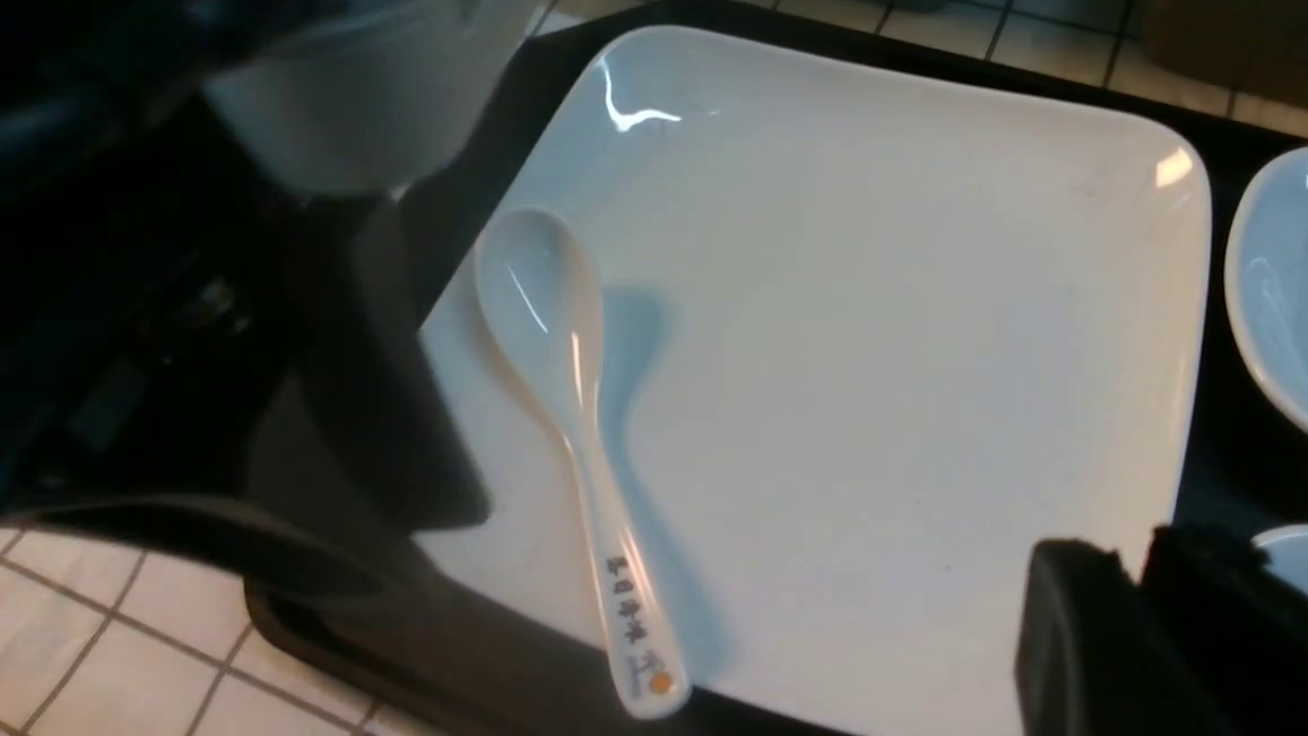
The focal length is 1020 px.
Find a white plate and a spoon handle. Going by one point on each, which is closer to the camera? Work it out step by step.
White plate: pixel (897, 245), depth: about 37.7 cm
Spoon handle: pixel (646, 658), depth: about 29.5 cm
Comparison: 29.5 < 37.7
Answer: spoon handle
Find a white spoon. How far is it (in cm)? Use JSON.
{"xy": [539, 293], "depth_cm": 37.0}
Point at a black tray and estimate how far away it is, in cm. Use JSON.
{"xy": [449, 655], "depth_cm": 30.6}
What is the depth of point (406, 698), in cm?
30.0
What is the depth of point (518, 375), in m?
0.355
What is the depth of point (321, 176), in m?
0.101
